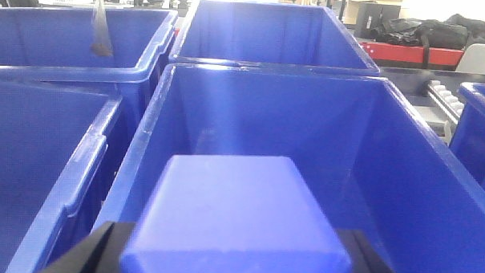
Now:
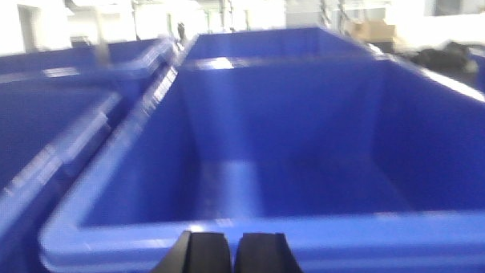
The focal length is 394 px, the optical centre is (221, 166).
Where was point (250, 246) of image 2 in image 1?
on the gripper
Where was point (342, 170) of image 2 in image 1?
[324, 181]
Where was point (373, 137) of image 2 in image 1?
[357, 152]
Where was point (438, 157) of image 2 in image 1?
[409, 200]
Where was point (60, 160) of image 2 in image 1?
[63, 206]
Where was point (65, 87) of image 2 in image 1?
[65, 87]
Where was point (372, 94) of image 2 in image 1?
[362, 112]
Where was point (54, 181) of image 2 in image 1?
[59, 230]
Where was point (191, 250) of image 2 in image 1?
on the gripper
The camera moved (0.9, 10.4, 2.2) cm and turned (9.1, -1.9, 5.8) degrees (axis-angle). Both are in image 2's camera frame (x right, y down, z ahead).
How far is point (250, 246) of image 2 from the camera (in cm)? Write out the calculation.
In image 1: it moves with the camera, so can't triangulate
Estimated depth ≈ 11.3 cm
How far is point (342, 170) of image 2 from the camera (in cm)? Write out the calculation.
In image 1: (324, 181)
Lens distortion: small
With the camera's turn undone = (324, 181) rotated by (-9.1, 1.9, -5.8) degrees = (344, 233)
Disparity in y = 233 − 170 = 63 px
Pixels from centre = 233 − 166 = 67 px
Depth = (focal length × move down − pixels from centre × move ahead) / disparity = (394 × 10.4 − 67 × 2.2) / 63 = (4097.6 − 147.4) / 63 = 3950.2 / 63 = 62.7 cm
